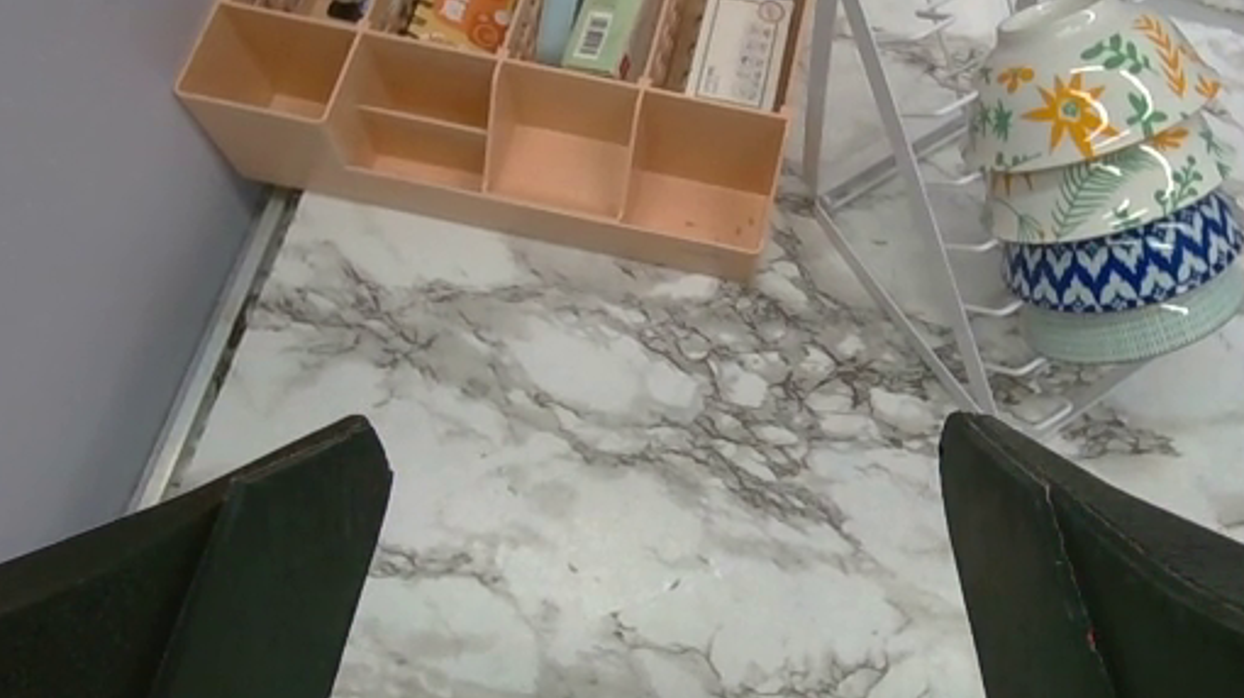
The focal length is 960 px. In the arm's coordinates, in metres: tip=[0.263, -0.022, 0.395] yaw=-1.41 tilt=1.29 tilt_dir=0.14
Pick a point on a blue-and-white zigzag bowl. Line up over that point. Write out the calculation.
Blue-and-white zigzag bowl: at (1152, 264)
Spot straight below the gripper: (643, 645)
Error right in the image ≈ 0.228 m
Error up in the image ≈ 0.152 m
Image right, in the arm's axes = (cos(yaw), sin(yaw)) = (cos(-1.41), sin(-1.41)) = (0.160, -0.987)
Image up, in the arm's axes = (-sin(yaw), cos(yaw)) = (0.987, 0.160)
Move = error right · image right + error up · image up = 0.228 · (0.160, -0.987) + 0.152 · (0.987, 0.160) = (0.187, -0.201) m
New position = tip + move = (0.263, -0.022) + (0.187, -0.201) = (0.450, -0.223) m
Length of the move = √(0.187² + (-0.201)²) = 0.275 m
Lined up before moving (within 0.02 m)? 0.275 ≥ 0.02, so no
